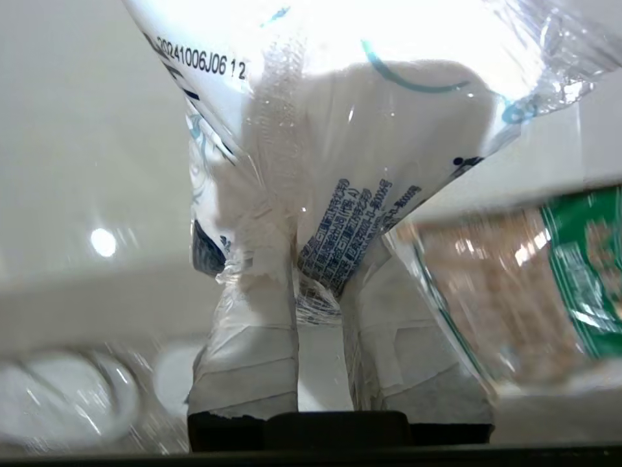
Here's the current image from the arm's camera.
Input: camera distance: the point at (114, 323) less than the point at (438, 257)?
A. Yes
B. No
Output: B.
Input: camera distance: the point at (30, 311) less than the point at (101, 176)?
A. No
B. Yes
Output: A.
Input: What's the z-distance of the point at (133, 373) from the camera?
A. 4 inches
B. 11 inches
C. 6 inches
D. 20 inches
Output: D.
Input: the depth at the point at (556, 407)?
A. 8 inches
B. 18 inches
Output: B.
